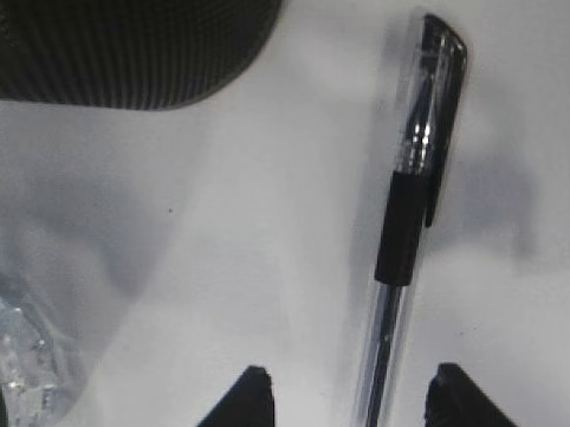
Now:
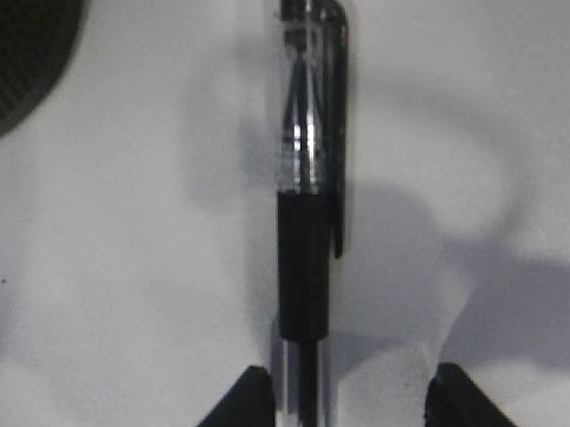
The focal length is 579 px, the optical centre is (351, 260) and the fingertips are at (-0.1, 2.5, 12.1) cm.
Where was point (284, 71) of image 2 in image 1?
[416, 84]
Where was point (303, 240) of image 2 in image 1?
[406, 209]
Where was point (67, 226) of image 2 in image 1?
[229, 174]
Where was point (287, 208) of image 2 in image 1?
[399, 185]
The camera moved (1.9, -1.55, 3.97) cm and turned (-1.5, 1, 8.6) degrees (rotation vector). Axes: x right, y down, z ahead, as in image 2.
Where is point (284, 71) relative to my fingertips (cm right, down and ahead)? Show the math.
Match in image 1: (416, 84)
Lens distortion: small
Without the rotation = (416, 84) rotated by (1.5, -1, -8.6) degrees = (378, 61)
Parallax in x = 378 - 284 = 94 px
Pixels from centre = 378 - 351 = 27 px
Depth = (focal length · move right - pixels from centre · move ahead) / parallax = (579 · 1.9 - 27 · 3.97) / 94 = (1100.1 - 107.19) / 94 = 992.91 / 94 = 10.6 cm
Right of the camera = (x - centre x) · depth / focal length = (284 - 351) · 10.6 / 579 = -1.2 cm
Down from the camera = (y - centre y) · depth / focal length = (71 - 260) · 10.6 / 579 = -3.5 cm
Offset = (right, down, depth) - fingertips = (-1.2, -3.5, 10.6) - (-0.1, 2.5, 12.1) = (-1.1, -6.0, -1.5) cm
Between the fingers? no
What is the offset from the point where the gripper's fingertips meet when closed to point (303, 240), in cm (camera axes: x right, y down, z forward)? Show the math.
Match in image 1: (406, 209)
Lens distortion: small
Without the rotation = (406, 209) rotated by (1.5, -1, -8.6) degrees = (387, 187)
Parallax in x = 387 - 303 = 84 px
Pixels from centre = 387 - 351 = 36 px
Depth = (focal length · move right - pixels from centre · move ahead) / parallax = (579 · 1.9 - 36 · 3.97) / 84 = (1100.1 - 142.92) / 84 = 957.18 / 84 = 11.4 cm
Right of the camera = (x - centre x) · depth / focal length = (303 - 351) · 11.4 / 579 = -0.9 cm
Down from the camera = (y - centre y) · depth / focal length = (240 - 260) · 11.4 / 579 = -0.4 cm
Offset = (right, down, depth) - fingertips = (-0.9, -0.4, 11.4) - (-0.1, 2.5, 12.1) = (-0.8, -2.9, -0.7) cm
Between the fingers? no
